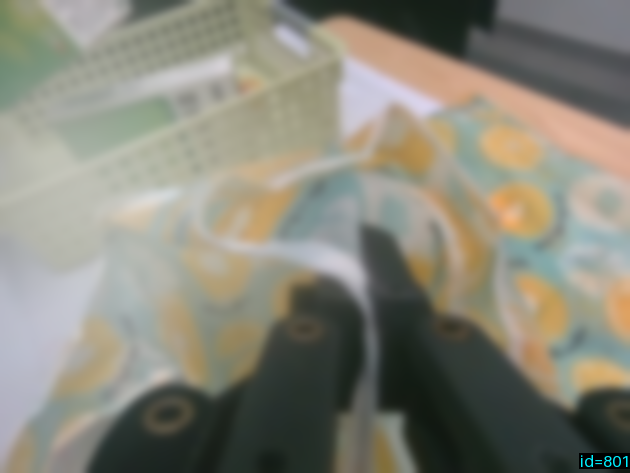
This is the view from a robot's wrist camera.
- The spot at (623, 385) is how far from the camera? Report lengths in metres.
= 0.222
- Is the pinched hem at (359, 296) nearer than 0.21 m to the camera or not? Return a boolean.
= True
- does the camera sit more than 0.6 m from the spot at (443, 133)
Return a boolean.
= False
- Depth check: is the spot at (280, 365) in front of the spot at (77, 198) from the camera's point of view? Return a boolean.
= True
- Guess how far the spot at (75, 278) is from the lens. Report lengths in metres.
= 0.329
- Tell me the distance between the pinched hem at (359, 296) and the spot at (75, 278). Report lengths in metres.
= 0.313
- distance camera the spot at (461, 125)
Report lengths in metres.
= 0.351
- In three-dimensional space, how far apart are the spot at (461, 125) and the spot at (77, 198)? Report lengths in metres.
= 0.298
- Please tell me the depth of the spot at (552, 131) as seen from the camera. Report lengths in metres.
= 0.394
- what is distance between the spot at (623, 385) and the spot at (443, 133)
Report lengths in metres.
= 0.213
